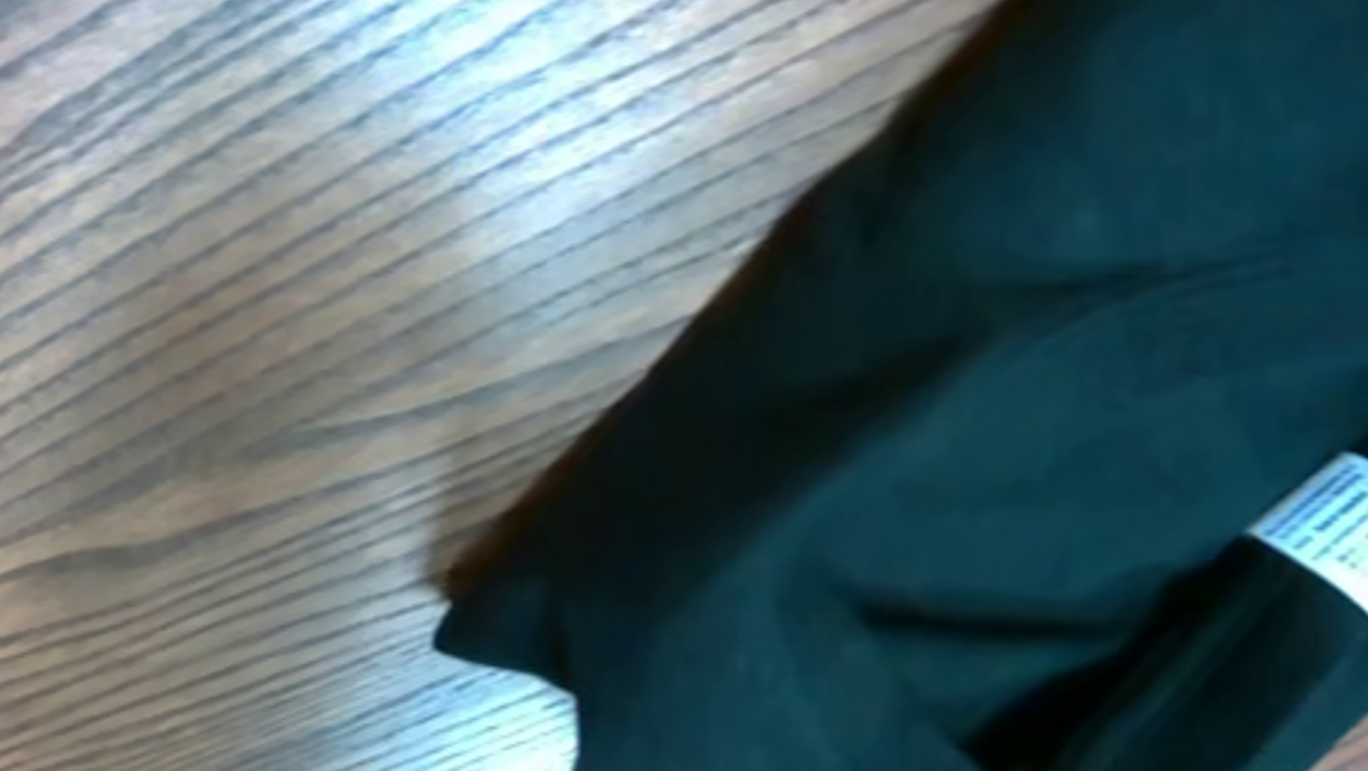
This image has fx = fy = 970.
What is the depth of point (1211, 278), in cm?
19.1
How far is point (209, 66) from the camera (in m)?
0.20
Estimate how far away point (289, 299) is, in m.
0.21
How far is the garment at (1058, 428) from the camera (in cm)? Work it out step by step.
Physical size ~ 16.5 cm
Opposite edges: (826, 183), (1346, 731)
Size in pixels = sqrt((1346 - 826)**2 + (731 - 183)**2) = 755 px
Distance from the camera = focal length * physical size / size in pixels = 970 * 16.5 / 755 = 21.2 cm
